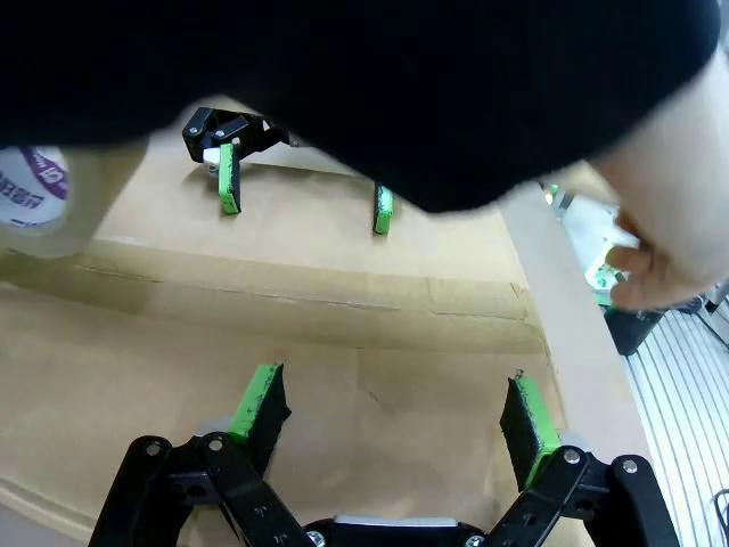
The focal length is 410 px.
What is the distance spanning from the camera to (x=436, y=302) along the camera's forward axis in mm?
202

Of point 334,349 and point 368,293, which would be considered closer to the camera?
point 334,349

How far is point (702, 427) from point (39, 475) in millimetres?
713

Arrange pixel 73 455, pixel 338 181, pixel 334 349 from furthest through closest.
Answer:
pixel 338 181 → pixel 334 349 → pixel 73 455

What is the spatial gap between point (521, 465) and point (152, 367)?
0.135 meters

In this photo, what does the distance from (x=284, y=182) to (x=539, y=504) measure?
9.12 inches

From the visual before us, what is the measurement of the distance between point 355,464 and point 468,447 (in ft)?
0.134

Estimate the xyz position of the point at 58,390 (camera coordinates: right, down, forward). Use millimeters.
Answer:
(-120, 43, 126)

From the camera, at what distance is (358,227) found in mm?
234

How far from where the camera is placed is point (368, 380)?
15.4cm

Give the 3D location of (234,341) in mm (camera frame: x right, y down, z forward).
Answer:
(-52, 25, 158)

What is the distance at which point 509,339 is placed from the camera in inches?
7.54

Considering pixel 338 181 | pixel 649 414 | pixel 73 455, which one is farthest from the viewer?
pixel 649 414

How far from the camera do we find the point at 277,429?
4.85 inches

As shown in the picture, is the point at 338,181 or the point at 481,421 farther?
the point at 338,181

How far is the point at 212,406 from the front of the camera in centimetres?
13.7

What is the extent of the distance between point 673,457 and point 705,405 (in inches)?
5.94

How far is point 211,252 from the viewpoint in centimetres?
20.7

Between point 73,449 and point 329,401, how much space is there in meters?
0.098

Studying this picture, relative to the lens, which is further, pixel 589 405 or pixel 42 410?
pixel 589 405

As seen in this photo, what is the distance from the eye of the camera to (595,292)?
610 millimetres

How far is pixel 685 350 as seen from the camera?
21.80 inches

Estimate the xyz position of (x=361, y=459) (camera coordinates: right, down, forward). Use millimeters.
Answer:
(-1, 61, 130)
